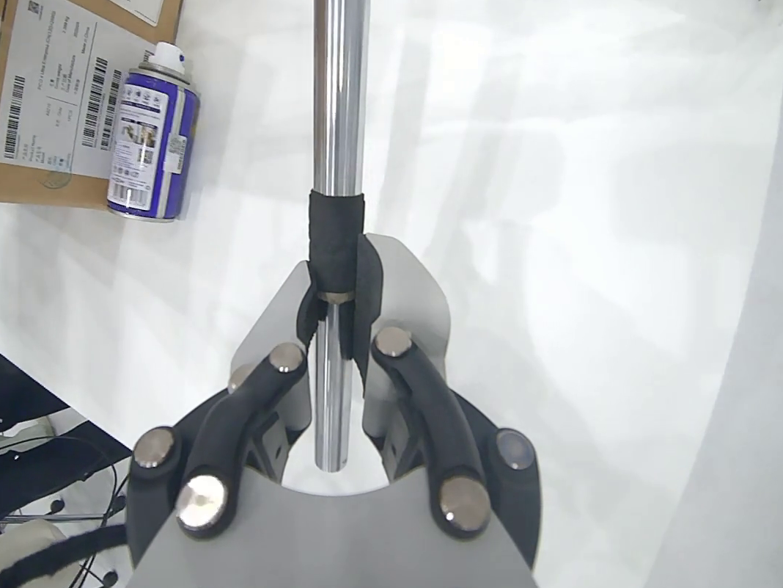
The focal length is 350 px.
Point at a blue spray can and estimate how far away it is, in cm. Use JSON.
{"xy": [154, 144], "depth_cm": 23.5}
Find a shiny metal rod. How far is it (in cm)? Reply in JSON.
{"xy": [340, 26], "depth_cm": 8.8}
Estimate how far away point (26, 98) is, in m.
0.20
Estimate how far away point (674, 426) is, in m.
0.14
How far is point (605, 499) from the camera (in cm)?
15.4
